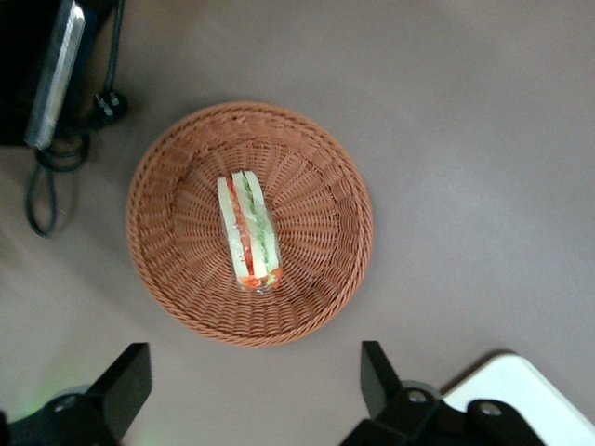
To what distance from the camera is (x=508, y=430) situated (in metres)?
0.09

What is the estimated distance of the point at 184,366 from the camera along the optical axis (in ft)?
1.72

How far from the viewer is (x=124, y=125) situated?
46.4 cm

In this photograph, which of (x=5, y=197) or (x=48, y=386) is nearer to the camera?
(x=5, y=197)

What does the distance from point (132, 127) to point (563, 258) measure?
1.880ft

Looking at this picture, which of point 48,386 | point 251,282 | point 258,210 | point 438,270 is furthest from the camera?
point 48,386

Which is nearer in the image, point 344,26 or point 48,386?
point 344,26

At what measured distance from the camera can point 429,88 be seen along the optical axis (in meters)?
0.42

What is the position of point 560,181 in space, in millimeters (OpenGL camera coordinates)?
(314, 56, -432)

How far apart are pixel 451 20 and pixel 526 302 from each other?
1.177ft

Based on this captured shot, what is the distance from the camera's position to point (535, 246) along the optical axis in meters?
0.45

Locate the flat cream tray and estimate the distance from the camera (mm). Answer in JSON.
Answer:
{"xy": [530, 385], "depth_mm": 480}

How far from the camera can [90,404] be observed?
4.20 inches

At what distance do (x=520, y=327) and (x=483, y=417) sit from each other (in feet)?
1.49

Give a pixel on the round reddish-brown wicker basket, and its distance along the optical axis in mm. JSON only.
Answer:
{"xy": [325, 278], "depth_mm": 463}

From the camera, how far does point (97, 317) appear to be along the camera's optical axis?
522 mm

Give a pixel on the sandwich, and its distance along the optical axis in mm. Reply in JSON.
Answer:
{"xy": [248, 230], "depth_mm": 379}

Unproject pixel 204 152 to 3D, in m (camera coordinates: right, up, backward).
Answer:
(-0.117, 0.092, -0.443)

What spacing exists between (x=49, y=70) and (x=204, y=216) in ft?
0.71

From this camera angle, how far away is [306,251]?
1.511 feet
